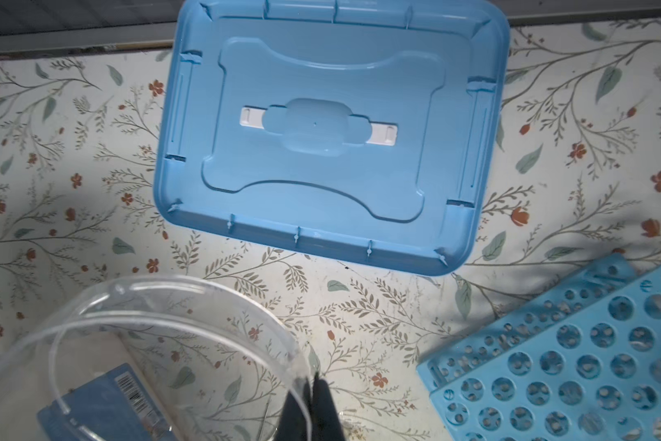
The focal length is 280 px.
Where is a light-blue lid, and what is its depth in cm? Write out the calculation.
Position in the image: (331, 115)
Opposite edges: (167, 94), (492, 142)
Apparent size = sqrt((492 - 167)^2 + (142 - 94)^2) = 329 px
Physical size: about 33.8 cm
Depth = focal length * physical size / apparent size = 280 * 33.8 / 329 = 28.8 cm
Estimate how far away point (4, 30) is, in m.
0.372
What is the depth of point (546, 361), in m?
0.211
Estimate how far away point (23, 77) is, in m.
0.354
